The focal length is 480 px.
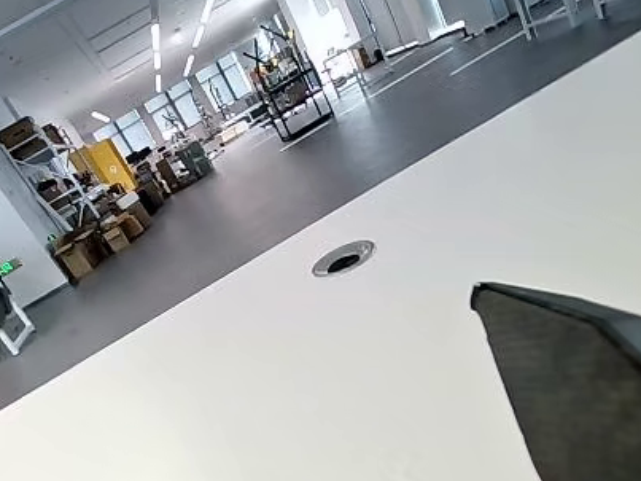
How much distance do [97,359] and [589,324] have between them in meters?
0.654

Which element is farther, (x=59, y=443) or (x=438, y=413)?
(x=59, y=443)

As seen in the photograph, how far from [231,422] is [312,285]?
0.663 feet

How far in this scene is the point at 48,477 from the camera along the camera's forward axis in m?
0.366

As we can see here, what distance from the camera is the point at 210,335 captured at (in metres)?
0.496

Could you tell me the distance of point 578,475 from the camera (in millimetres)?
66

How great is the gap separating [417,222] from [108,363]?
16.02 inches

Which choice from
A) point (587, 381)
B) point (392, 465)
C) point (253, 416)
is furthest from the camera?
point (253, 416)

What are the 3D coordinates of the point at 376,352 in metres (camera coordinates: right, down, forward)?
(0.036, 0.074, 0.316)

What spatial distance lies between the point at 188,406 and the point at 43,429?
22.2cm

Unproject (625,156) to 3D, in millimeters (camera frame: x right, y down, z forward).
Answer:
(246, -65, 425)

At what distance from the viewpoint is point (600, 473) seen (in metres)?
0.061

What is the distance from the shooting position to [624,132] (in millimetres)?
471

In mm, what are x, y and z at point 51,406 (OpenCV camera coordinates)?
(-314, 194, 522)

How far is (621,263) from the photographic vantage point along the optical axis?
286mm

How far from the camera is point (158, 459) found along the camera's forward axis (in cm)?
31.2

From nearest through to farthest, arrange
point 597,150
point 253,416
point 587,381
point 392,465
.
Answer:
1. point 587,381
2. point 392,465
3. point 253,416
4. point 597,150

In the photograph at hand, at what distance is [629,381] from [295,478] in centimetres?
21.5

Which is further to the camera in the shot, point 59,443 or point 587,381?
point 59,443

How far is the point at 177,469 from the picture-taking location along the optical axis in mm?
291

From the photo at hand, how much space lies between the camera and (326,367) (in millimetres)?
326

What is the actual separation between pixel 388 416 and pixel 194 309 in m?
0.408

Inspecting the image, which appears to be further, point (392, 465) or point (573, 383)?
point (392, 465)
